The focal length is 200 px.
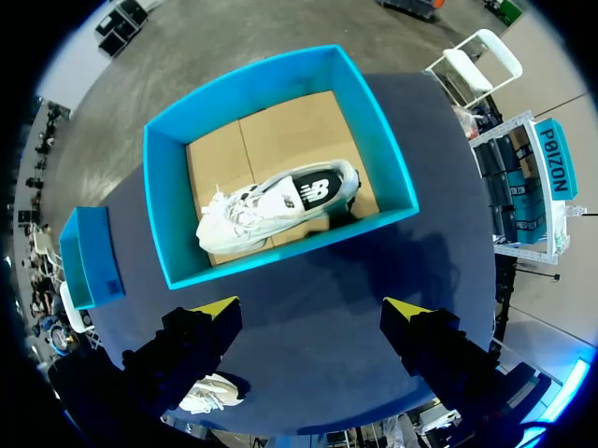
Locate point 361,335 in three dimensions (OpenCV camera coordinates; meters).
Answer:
(0.105, 0.227, 0.369)

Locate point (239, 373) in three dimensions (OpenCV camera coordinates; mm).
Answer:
(-186, 372, 380)

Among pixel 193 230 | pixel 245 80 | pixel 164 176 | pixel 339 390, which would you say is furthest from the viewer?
pixel 339 390

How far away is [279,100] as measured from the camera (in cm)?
34.2

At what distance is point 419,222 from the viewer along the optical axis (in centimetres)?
35.9

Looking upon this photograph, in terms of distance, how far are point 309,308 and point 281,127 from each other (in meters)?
0.367

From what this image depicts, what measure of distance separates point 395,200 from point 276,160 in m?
0.231

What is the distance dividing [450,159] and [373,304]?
1.227 ft

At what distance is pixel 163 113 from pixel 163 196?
0.499ft

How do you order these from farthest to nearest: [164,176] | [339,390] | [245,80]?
[339,390], [164,176], [245,80]

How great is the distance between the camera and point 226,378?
0.382 m

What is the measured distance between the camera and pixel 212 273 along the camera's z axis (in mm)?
228

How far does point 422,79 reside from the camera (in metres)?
0.347

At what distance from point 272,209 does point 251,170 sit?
143mm

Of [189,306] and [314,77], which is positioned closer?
[314,77]

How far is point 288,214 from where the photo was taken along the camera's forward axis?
265 millimetres

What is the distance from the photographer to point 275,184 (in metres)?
0.267

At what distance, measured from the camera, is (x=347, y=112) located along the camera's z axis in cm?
32.4

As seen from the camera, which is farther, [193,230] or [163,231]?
[193,230]

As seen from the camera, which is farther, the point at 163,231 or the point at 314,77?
the point at 314,77

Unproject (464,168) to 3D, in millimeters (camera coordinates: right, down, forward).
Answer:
(368, -147, 352)

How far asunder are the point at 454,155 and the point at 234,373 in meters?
0.771

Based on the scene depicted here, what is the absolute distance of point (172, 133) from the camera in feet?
0.948
